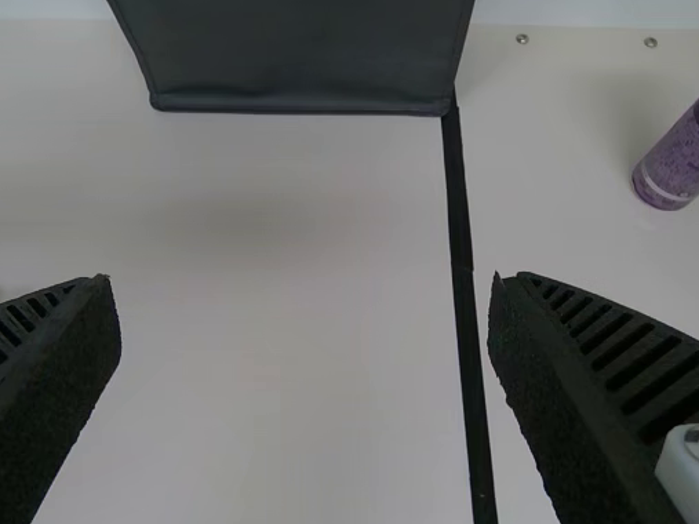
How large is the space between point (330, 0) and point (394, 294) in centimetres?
24.4

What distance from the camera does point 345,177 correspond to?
1.673ft

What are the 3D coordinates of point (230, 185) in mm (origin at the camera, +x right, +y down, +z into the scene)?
(-111, -72, 504)

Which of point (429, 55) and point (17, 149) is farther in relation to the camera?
point (17, 149)

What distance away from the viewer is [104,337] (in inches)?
4.14

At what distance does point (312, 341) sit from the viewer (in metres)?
0.45

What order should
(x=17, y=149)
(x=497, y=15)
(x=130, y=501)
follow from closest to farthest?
(x=130, y=501), (x=17, y=149), (x=497, y=15)

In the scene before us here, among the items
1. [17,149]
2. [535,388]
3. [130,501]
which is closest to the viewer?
[535,388]

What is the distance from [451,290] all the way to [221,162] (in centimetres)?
24.5

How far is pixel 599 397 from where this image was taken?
77mm

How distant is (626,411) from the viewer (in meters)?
0.08

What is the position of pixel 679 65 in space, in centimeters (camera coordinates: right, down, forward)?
(35.5, -21.2, 57.8)

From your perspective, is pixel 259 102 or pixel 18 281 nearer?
pixel 18 281

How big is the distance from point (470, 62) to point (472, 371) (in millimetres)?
330

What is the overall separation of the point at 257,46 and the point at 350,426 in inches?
12.94

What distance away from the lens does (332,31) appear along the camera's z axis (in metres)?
0.45

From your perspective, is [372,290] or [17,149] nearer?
[372,290]

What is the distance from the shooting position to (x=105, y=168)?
50.7 centimetres

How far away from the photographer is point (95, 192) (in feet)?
1.63

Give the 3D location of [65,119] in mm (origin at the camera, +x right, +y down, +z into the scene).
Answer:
(-283, -142, 530)

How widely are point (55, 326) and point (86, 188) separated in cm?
45.9

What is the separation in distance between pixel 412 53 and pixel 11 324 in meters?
0.44

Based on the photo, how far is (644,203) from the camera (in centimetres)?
50.7
